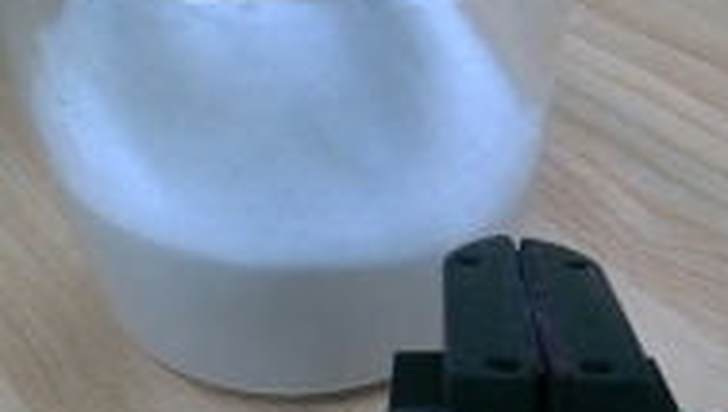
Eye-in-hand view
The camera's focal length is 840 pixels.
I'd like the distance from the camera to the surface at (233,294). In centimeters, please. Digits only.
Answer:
11.5
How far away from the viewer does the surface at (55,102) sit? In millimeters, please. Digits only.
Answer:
102
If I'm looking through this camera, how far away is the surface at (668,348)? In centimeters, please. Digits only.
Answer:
14.1
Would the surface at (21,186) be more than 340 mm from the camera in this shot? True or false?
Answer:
false
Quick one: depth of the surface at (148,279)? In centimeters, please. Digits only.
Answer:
12.0
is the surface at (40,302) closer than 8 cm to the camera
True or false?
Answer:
false
